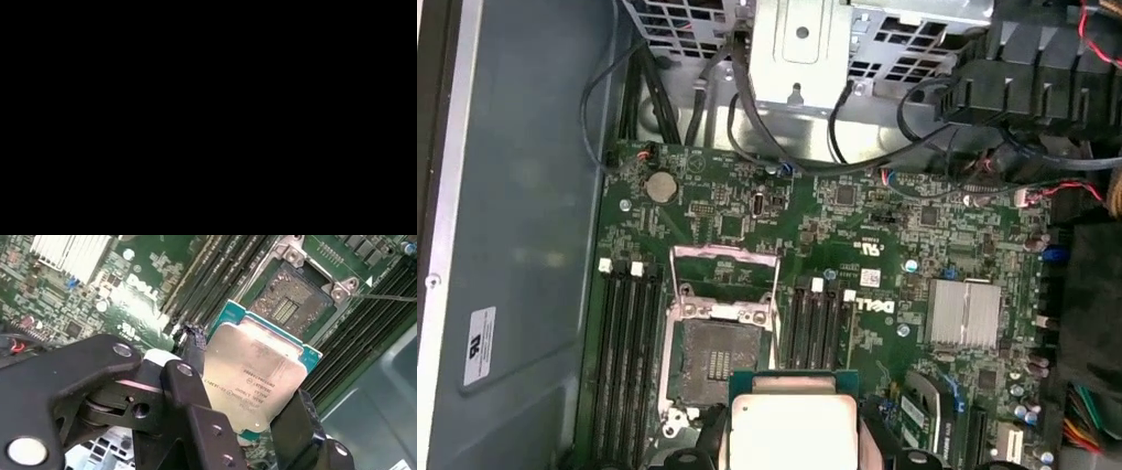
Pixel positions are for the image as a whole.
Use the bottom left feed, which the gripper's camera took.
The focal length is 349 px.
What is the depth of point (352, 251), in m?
0.25
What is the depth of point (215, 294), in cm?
26.8
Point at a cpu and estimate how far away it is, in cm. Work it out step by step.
Pixel: (256, 383)
Edge pixels: (206, 346), (289, 400)
Span in pixels = √((289 - 206)² + (400 - 346)²) = 99 px
Real span ≈ 4.4 cm
Depth = focal length · real span / span in pixels = 349 · 4.4 / 99 = 15.5 cm
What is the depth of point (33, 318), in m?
0.28
